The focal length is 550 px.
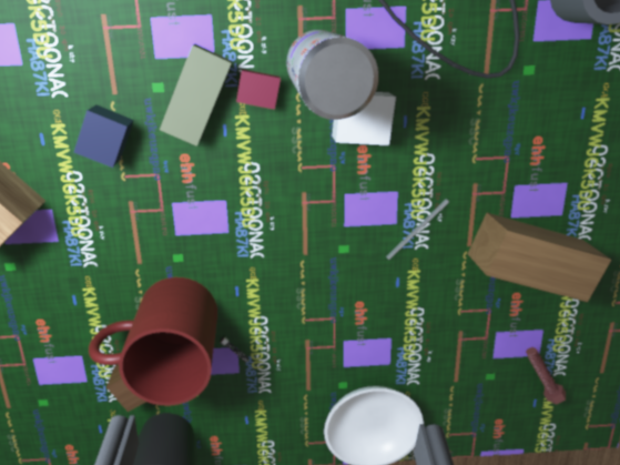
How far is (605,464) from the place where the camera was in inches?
65.81

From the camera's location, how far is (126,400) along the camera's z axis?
0.555 m

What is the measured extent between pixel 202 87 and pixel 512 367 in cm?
45.0

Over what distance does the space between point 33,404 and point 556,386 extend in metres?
0.575

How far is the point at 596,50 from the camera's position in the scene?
0.506 metres

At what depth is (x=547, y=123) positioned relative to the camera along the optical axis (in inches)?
20.74

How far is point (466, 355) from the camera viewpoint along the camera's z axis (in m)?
0.617

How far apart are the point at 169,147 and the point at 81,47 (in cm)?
11.1

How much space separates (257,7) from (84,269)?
297 mm

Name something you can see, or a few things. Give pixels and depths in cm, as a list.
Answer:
- mug [165,354]: 55.1 cm
- block [195,94]: 46.0 cm
- can [333,73]: 35.9 cm

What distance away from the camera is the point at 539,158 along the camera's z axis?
53.9 cm

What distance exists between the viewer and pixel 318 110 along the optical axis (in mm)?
367

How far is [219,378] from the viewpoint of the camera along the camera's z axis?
59.9 centimetres

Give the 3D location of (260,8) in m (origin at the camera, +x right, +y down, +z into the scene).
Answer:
(-0.042, -0.189, 0.463)

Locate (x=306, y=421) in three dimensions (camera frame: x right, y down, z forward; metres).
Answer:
(-0.004, 0.215, 0.631)
